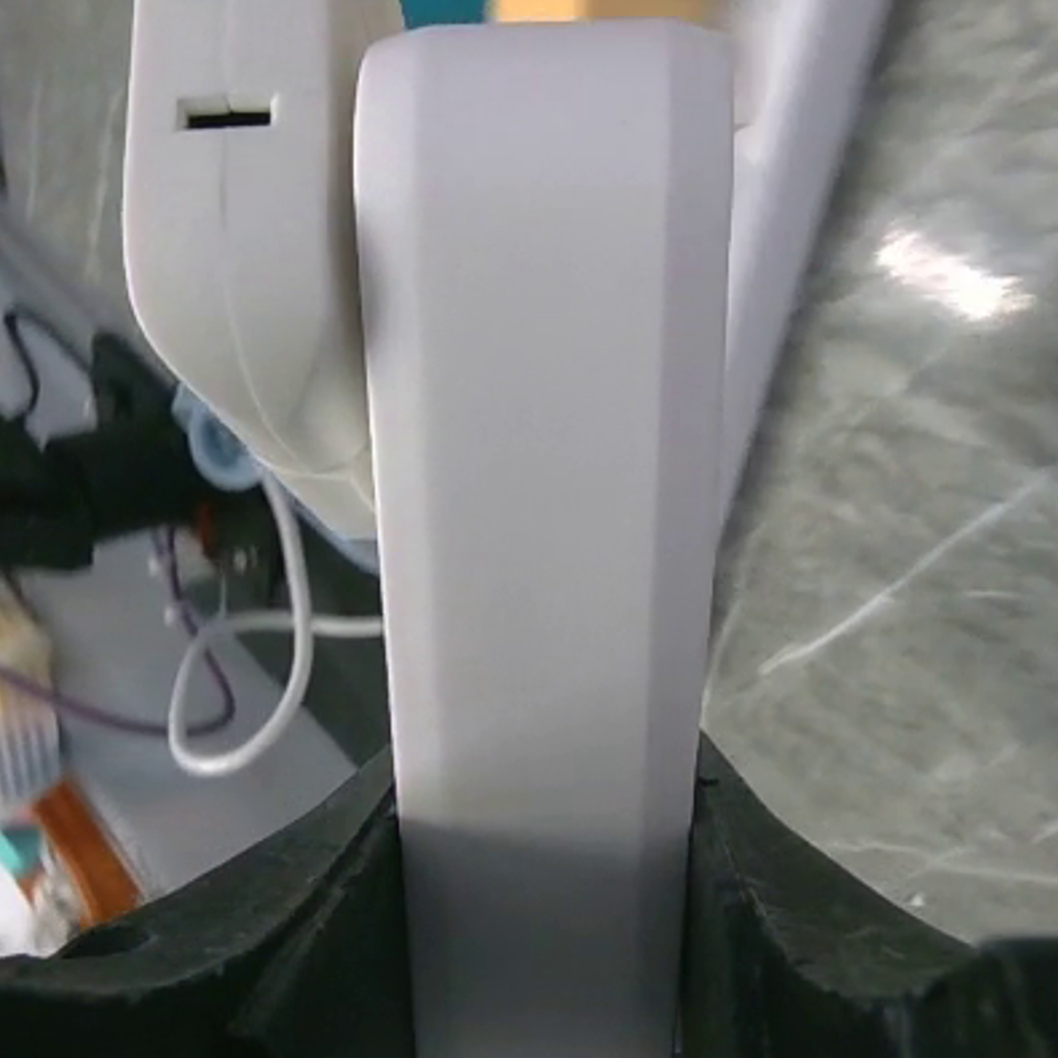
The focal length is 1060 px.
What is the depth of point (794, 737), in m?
0.335
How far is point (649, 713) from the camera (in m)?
0.098
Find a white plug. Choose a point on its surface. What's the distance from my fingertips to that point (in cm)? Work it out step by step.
Where the fingertips would meet: pixel (555, 741), depth ≈ 14.9 cm
White plug: pixel (237, 202), depth ≈ 8.2 cm
Ahead = object depth - fingertip depth = 8.2 - 14.9 = -6.7 cm
Right of the fingertips ≈ -2.2 cm
Down from the fingertips ≈ -5.0 cm
Total distance = √(ahead² + right² + down²) = √((-6.7)² + (-2.2)² + (-5.0)²) = 8.6 cm
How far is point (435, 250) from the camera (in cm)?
8.2
